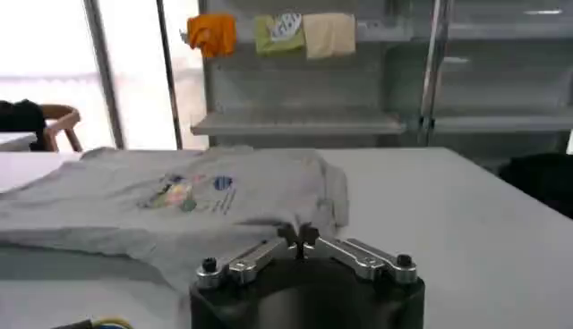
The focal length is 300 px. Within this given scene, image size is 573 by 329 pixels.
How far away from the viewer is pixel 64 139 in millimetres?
1893

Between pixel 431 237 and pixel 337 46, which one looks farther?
pixel 337 46

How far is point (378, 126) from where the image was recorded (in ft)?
4.05

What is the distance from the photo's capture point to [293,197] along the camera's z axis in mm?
461

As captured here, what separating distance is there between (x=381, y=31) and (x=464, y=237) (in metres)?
0.99

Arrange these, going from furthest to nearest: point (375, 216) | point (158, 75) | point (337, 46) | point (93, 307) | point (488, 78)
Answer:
point (158, 75) > point (488, 78) > point (337, 46) > point (375, 216) > point (93, 307)

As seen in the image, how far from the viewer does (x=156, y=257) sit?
0.31 metres

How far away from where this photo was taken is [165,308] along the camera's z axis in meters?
0.27

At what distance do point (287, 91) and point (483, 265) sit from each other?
1.37 metres

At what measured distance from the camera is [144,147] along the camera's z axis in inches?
76.79

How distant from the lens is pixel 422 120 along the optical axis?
1125 millimetres

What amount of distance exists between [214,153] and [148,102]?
1.41 meters

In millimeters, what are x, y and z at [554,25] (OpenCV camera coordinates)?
(1025, -560, 1140)

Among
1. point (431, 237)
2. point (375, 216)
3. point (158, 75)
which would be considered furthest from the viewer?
point (158, 75)

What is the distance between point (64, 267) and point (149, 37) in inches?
68.55

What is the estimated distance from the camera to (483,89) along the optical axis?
1.54m

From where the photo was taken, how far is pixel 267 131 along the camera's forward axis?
4.091 feet

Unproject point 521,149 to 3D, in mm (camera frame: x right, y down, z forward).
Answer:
(1276, -112, 1616)

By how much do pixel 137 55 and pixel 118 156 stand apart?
1.36m

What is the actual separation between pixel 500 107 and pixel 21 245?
1899mm

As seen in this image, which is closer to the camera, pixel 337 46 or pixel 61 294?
pixel 61 294

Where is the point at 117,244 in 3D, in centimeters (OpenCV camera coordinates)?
(-19.9, 8.6, 33.9)

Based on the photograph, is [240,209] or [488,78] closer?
[240,209]
